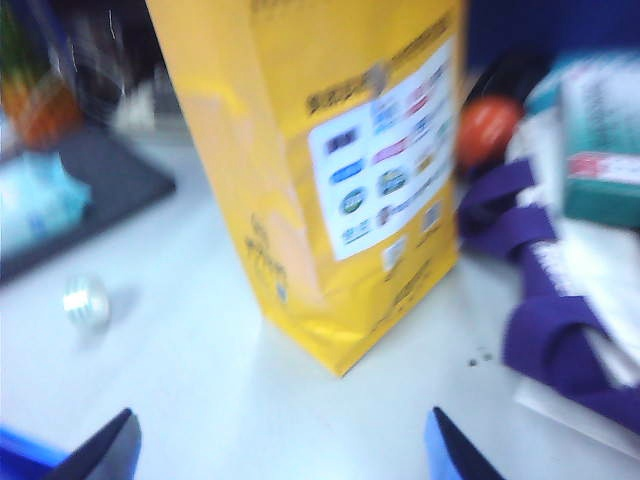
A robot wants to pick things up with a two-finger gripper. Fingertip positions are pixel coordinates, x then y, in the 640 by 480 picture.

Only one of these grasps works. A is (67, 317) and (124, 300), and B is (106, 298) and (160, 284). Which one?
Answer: A

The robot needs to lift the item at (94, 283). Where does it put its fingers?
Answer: [[56, 318], [136, 298]]

